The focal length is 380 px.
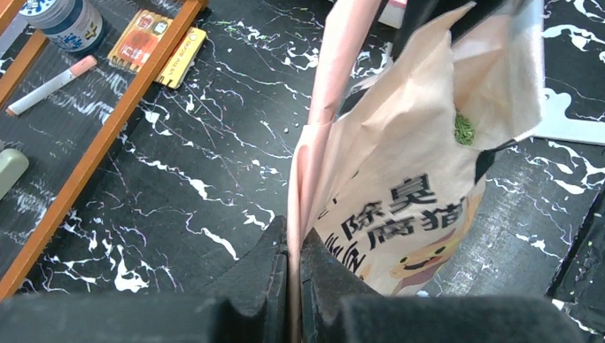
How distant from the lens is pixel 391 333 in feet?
0.101

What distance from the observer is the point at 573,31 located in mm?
403

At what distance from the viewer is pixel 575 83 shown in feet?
1.272

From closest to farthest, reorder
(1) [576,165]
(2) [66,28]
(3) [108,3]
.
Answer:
(1) [576,165] → (2) [66,28] → (3) [108,3]

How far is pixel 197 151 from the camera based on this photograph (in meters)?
0.432

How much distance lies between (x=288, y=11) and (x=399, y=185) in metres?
0.354

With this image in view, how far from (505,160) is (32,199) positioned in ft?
1.728

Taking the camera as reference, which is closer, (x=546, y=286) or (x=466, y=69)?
(x=466, y=69)

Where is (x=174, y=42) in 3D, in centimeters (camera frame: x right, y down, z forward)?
(-15.1, -15.1, 45.0)

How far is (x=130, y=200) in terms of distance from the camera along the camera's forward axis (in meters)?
0.429

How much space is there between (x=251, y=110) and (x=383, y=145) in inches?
11.95

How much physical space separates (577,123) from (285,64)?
0.306 m

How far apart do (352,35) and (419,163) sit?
3.28 inches

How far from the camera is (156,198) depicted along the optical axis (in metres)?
0.425

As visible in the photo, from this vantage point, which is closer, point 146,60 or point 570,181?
point 570,181

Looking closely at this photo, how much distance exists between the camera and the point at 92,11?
455mm

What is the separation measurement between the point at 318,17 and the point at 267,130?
15.0cm

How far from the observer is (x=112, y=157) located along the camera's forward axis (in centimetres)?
44.6

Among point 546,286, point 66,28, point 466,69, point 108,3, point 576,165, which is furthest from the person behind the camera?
point 108,3

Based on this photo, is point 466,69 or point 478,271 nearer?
point 466,69

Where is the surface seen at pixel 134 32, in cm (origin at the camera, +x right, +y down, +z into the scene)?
(-20.9, -17.3, 47.6)

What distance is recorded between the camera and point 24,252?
40.9 centimetres

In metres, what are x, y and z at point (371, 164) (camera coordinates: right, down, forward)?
(0.028, -0.003, 0.157)
